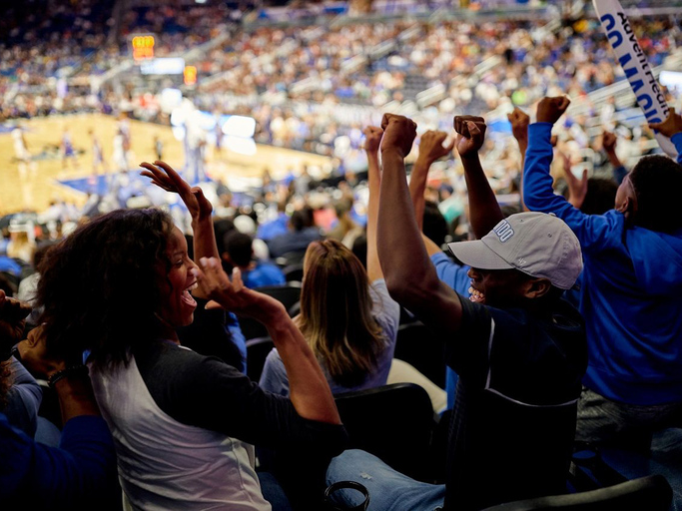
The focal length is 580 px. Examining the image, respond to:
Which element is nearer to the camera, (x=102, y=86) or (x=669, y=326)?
(x=669, y=326)

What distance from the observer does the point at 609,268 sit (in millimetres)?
2103

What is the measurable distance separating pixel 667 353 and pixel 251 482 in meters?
1.61

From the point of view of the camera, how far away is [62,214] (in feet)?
38.5

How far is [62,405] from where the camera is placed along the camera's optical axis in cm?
137

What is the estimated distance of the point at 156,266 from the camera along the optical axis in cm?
140

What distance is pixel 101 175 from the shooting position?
17.4 metres

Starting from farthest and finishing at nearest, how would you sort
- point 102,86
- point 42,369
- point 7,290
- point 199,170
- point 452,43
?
point 102,86 > point 452,43 > point 199,170 > point 7,290 > point 42,369

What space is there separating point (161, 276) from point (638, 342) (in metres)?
1.71

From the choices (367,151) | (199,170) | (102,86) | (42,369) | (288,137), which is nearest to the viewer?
(42,369)

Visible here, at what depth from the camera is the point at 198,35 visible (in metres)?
35.9

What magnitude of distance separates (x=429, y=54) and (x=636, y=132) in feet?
48.2

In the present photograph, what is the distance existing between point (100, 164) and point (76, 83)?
46.9 feet

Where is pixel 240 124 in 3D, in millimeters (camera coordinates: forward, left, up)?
(21004, 3635, 4744)

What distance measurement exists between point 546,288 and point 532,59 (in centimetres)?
2188

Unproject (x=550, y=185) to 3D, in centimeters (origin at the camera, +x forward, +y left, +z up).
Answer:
(219, -80, 27)

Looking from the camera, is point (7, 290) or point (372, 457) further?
point (7, 290)

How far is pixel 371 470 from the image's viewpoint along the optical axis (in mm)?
1881

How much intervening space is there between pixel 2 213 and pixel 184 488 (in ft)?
47.1

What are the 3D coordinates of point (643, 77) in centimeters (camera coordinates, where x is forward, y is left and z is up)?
(277, -147, 86)

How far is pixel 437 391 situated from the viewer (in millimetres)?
2924

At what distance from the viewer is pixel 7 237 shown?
8634mm
